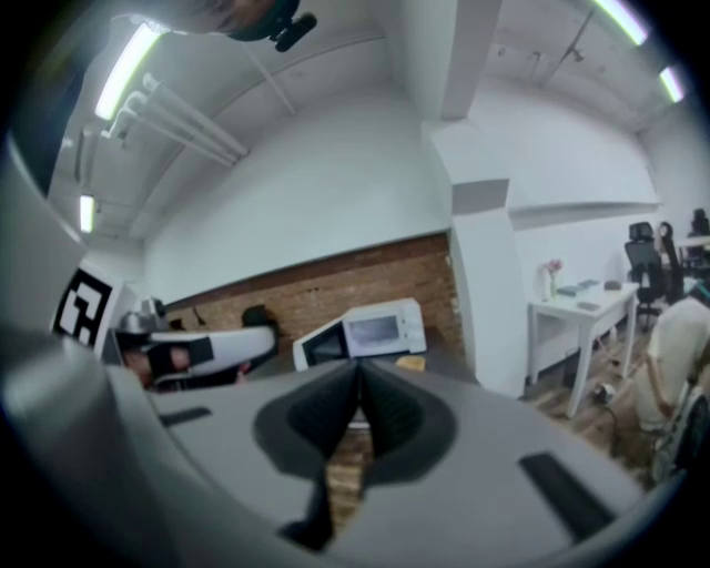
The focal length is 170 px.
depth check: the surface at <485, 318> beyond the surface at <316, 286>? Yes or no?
no
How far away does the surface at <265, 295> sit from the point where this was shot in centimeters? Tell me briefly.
Looks like 142.8 centimeters.
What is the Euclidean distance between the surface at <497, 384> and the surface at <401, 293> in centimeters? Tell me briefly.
roughly 97.5 centimeters
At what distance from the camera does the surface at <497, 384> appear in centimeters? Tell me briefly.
Its depth is about 85.1 centimeters.
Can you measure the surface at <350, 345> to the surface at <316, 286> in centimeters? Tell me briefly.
Just about 60.3 centimeters.
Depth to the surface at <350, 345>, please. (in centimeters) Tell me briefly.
It's about 89.4 centimeters away.
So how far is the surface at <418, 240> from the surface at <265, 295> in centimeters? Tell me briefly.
The distance is about 139.8 centimeters.
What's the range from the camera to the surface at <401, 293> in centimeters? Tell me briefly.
Estimated at 119.0 centimeters.
